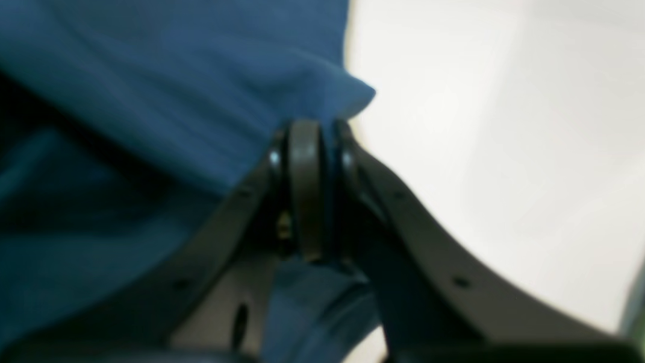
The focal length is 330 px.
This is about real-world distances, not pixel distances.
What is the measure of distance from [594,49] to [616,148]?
0.073 m

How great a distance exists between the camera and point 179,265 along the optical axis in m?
0.063

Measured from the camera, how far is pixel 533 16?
0.222 meters

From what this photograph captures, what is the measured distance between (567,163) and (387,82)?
138 millimetres

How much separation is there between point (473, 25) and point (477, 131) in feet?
0.236

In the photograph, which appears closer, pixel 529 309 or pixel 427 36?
pixel 529 309

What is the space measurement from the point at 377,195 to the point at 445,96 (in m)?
0.157

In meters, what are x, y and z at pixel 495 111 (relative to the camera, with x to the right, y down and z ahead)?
(0.116, -0.047, 0.217)

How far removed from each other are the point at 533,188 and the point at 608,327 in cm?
11.0

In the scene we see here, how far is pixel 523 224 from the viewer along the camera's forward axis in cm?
21.9

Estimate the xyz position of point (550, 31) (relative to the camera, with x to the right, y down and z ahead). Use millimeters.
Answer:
(159, -105, 224)

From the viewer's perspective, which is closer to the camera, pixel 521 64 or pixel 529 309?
pixel 529 309

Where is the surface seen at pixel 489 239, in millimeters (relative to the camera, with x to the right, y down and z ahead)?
(109, 37, 215)

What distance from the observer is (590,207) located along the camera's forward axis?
22.6cm

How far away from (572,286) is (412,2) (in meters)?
0.218

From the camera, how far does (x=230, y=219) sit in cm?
7.6

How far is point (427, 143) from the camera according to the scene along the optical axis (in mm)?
210

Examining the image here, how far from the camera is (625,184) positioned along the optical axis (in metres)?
0.231

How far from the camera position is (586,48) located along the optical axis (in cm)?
22.8

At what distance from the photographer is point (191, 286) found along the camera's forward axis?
0.057m

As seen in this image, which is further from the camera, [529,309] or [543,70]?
[543,70]
